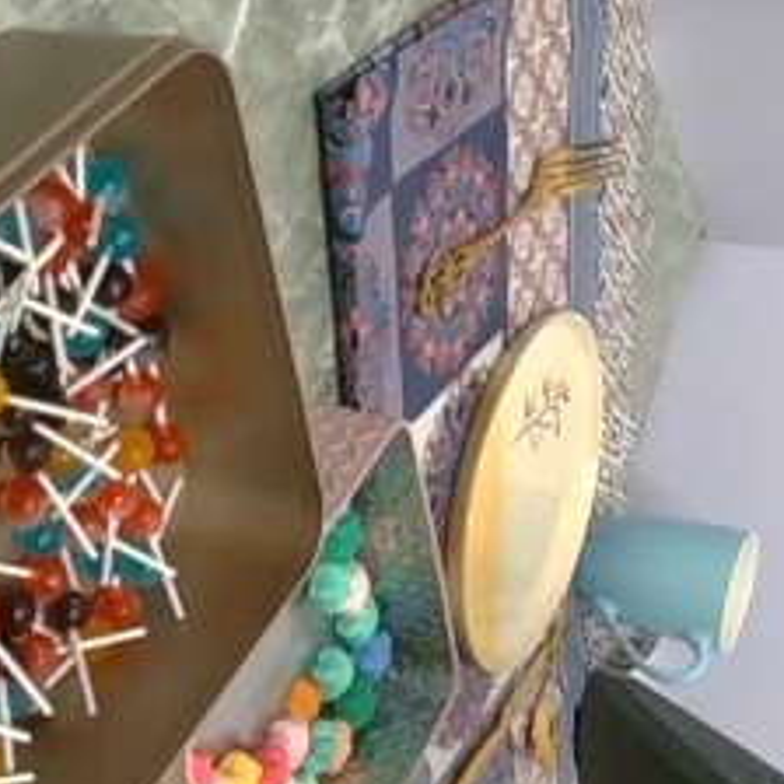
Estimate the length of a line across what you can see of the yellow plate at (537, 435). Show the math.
True size ≈ 20.5 cm
Edges: (482, 666), (570, 313)
Size in the image = √((570 − 482)² + (666 − 313)²) = 364 px
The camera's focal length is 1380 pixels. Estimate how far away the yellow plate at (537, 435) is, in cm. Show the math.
Depth = focal length × true size ÷ size in the image = 1380 × 20.5 ÷ 364 = 77.7 cm
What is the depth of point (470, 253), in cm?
65.6
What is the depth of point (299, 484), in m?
0.45
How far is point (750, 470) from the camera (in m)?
1.02
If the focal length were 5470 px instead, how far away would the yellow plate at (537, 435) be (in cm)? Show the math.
Depth = focal length × true size ÷ size in the image = 5470 × 20.5 ÷ 364 = 308.1 cm
